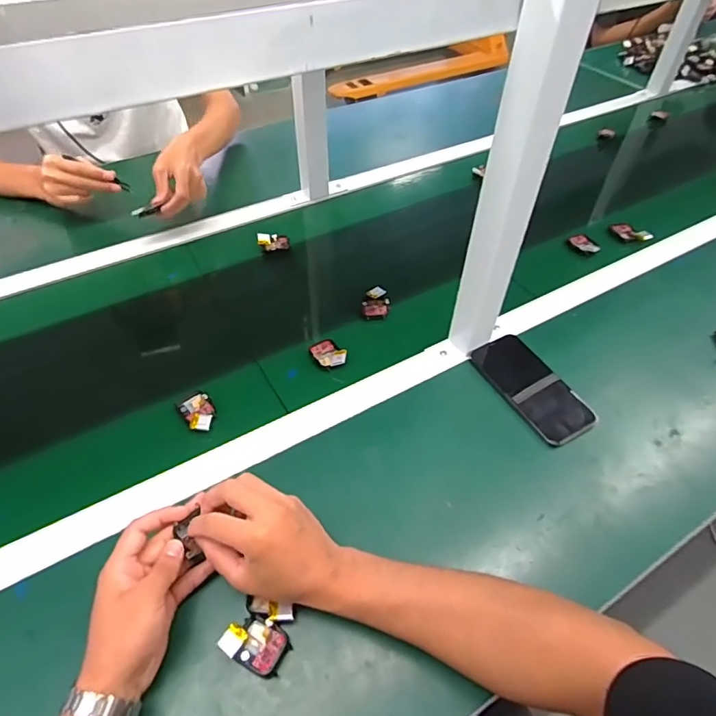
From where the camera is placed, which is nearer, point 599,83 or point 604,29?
point 599,83

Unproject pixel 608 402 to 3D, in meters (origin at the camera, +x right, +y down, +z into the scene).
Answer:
(0.299, 0.053, 0.576)

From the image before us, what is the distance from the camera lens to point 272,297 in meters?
1.343

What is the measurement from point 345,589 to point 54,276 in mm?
646

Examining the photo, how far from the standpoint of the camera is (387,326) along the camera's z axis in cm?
66.2

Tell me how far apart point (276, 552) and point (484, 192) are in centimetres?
38.4

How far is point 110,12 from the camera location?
0.881 ft

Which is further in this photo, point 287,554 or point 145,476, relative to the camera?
point 145,476

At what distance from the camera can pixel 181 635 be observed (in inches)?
16.60

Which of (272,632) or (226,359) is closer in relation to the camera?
(272,632)

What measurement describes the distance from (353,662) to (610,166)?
1.329 m

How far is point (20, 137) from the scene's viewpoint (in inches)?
36.80

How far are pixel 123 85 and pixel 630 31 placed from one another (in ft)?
5.272

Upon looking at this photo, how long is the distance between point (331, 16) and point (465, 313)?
353mm

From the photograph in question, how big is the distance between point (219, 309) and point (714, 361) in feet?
3.674

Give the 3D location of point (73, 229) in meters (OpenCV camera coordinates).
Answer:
(-0.490, -0.221, 0.830)

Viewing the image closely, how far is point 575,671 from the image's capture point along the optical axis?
34.1cm

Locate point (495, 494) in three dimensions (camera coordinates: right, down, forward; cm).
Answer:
(14.5, 14.4, 50.9)

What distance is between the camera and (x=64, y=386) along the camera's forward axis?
1210 millimetres

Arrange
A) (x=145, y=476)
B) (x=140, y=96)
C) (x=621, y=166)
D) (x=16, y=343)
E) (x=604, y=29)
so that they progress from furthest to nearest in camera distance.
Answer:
(x=604, y=29) → (x=621, y=166) → (x=16, y=343) → (x=145, y=476) → (x=140, y=96)

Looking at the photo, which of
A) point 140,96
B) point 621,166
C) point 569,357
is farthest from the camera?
point 621,166

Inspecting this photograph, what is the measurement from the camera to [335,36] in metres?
0.318

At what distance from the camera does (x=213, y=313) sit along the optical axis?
52.77 inches
